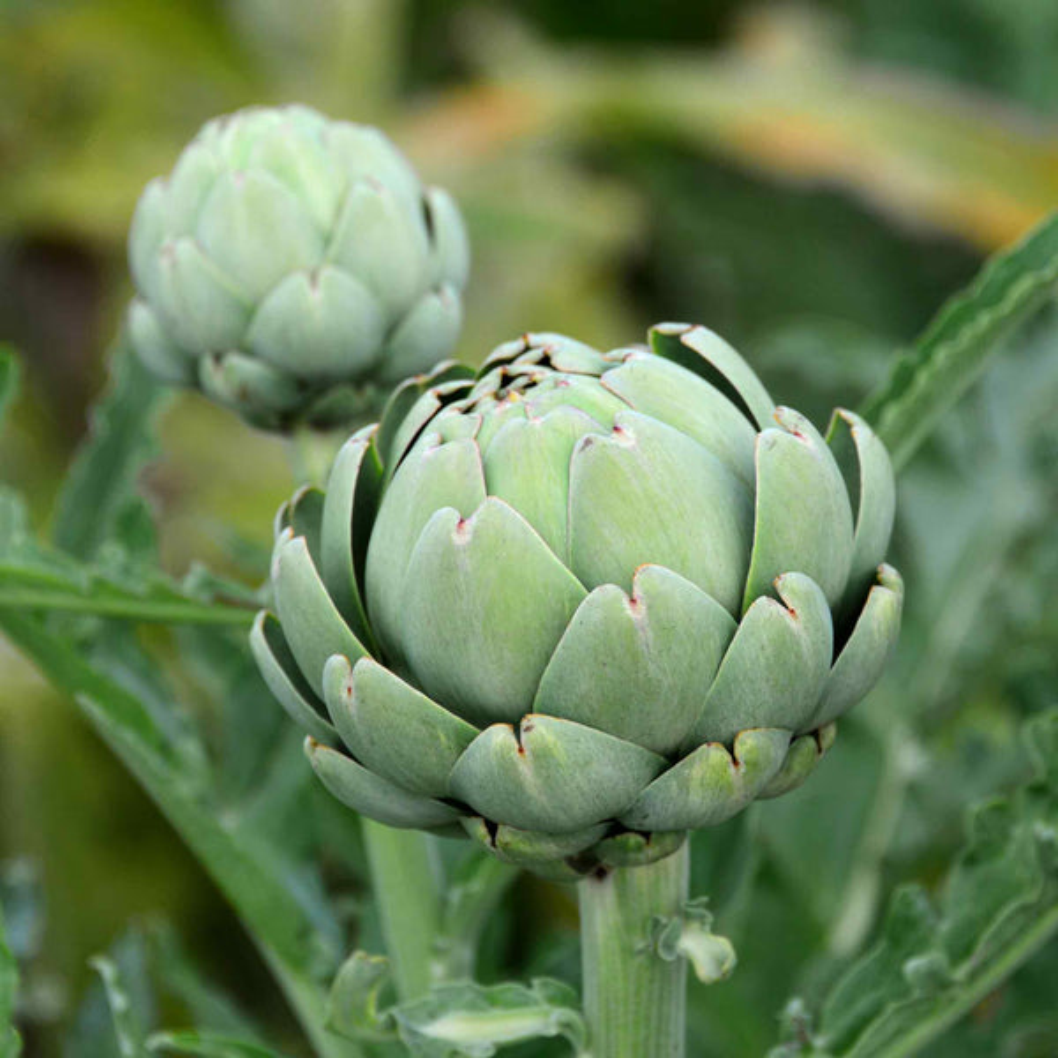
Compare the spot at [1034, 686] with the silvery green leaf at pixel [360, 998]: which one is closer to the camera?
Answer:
silvery green leaf at pixel [360, 998]
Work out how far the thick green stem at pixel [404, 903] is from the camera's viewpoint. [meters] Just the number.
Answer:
0.544
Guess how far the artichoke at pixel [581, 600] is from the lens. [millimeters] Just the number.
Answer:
435
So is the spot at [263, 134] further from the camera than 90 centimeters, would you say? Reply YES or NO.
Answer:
NO.
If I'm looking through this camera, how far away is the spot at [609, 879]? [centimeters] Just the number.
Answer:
47.9
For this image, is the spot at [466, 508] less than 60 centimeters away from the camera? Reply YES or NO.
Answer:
YES.
